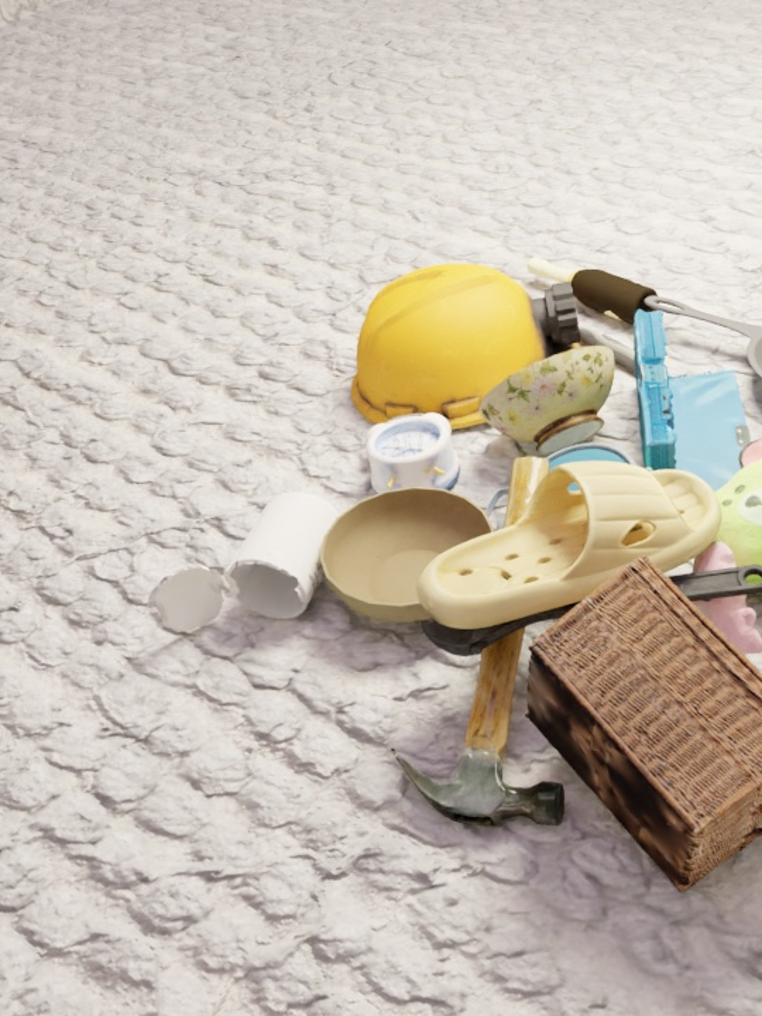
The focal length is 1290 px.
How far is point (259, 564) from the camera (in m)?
1.108
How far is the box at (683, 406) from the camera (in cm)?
124.9
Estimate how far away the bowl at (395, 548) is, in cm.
114.1
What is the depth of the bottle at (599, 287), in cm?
149.3
